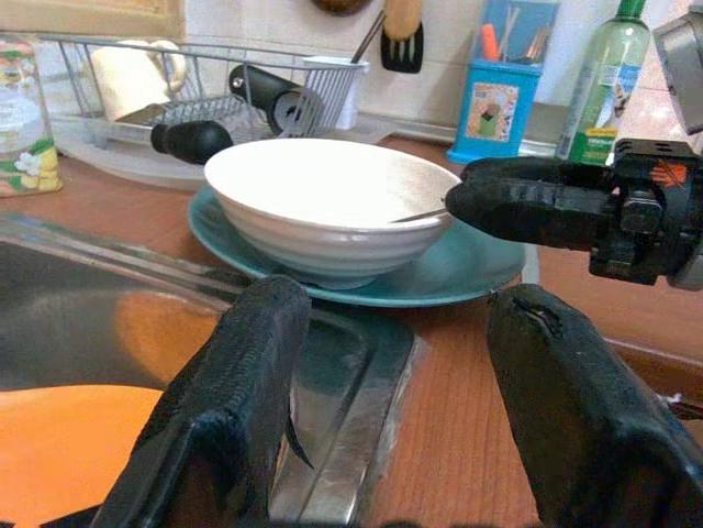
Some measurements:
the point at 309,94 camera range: 59.0 centimeters.
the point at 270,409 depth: 7.1 centimeters.
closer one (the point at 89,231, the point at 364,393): The point at 364,393.
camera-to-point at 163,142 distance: 43.7 centimeters.
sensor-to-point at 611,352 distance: 7.2 centimeters.
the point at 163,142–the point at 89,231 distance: 13.4 centimeters.
